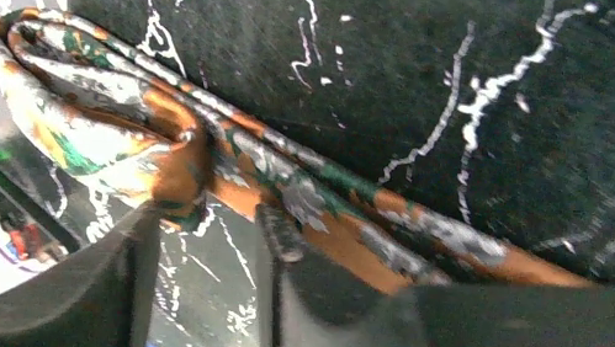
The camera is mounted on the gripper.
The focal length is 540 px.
Q: Say which is nearer to the lens: pixel (420, 270) or pixel (215, 58).
A: pixel (420, 270)
Q: Say which is nearer to the lens: pixel (351, 140) or pixel (17, 235).
A: pixel (351, 140)
Q: Say which is nearer to the lens: pixel (353, 214) or pixel (85, 202).
A: pixel (353, 214)
Q: What's the distance to pixel (123, 298) from the camera position? Round it.
A: 10 centimetres
Q: Estimate, in the real 3D scene, the distance from pixel (420, 270) to pixel (353, 214). Round it.
A: 2 centimetres
Q: Find the real distance, not the image one, between pixel (351, 140) and pixel (123, 298). Round it.
A: 6 centimetres
